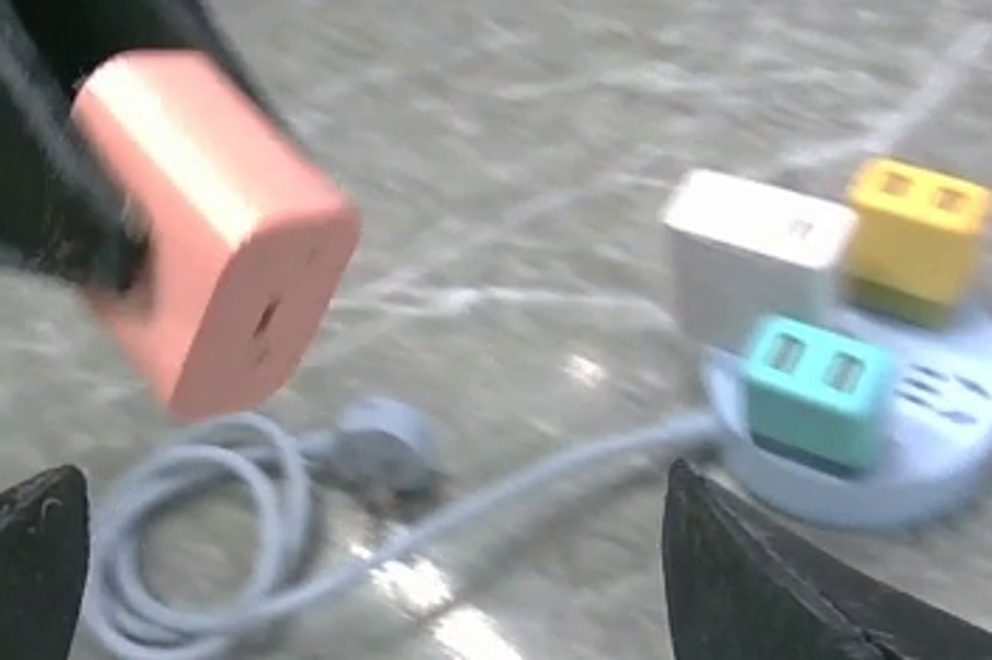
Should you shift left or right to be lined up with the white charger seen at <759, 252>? right
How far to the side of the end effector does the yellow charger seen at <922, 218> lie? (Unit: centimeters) right by 16.9
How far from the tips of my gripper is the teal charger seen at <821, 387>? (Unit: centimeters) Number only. 21.7
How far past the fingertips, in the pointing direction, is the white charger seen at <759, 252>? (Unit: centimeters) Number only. 16.9
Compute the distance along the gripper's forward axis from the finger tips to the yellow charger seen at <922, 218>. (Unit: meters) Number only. 0.181
